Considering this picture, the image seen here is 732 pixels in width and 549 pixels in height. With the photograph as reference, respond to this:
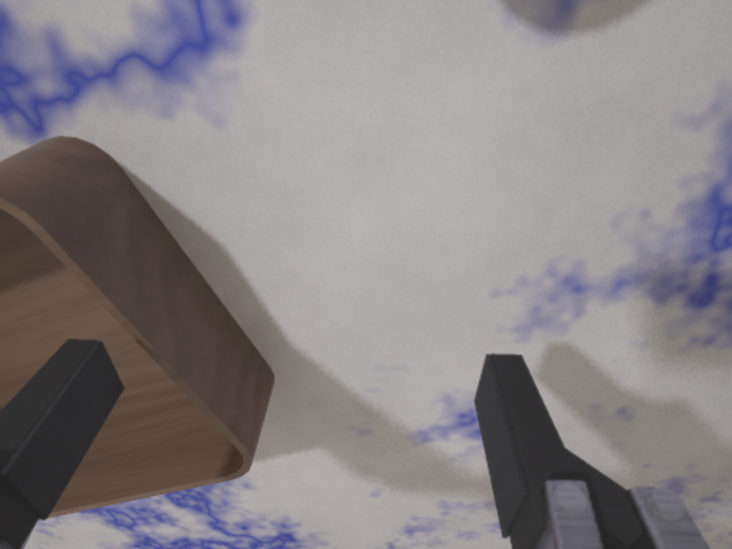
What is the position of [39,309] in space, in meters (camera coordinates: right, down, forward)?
(-0.105, 0.011, 0.140)

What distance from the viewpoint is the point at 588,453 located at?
0.18 m

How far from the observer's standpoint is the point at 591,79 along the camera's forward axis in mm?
98

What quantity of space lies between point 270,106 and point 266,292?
5.6 centimetres

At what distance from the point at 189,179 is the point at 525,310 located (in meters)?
0.10

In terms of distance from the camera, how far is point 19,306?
0.457 feet

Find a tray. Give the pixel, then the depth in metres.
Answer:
[149,305], 0.109 metres

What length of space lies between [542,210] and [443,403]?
0.08 metres

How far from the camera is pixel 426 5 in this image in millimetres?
91

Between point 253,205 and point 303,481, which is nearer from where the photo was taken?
point 253,205

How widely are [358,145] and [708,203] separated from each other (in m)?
0.09

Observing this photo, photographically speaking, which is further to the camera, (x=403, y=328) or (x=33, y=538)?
(x=33, y=538)

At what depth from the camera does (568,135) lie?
0.10 metres

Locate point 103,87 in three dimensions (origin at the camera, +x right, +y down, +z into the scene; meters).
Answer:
(-0.062, -0.044, 0.103)

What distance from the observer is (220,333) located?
5.25 inches

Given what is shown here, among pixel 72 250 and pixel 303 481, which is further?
pixel 303 481

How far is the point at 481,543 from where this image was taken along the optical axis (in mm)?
223

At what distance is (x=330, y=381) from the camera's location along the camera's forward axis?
0.16 metres
